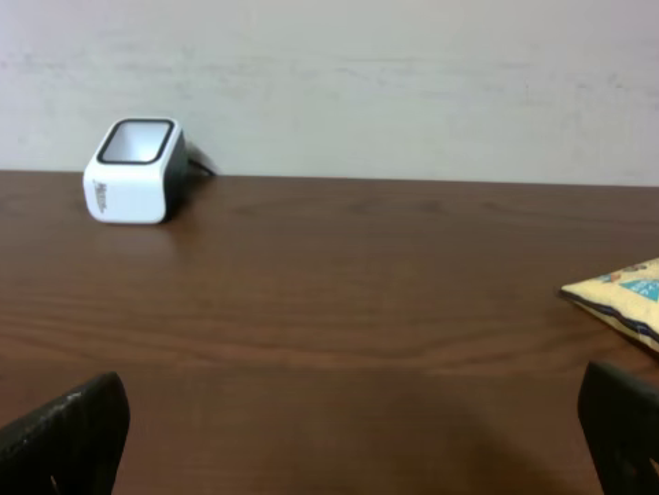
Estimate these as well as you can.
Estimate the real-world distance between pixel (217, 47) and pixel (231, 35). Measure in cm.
2.3 cm.
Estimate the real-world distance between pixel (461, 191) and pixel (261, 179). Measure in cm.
26.6 cm.
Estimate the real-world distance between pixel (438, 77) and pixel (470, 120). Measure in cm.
6.8 cm.
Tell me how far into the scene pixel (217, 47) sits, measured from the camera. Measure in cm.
53.0 cm.
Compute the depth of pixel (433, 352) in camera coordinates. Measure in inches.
13.0 in.
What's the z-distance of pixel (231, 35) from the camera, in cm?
52.2 cm.
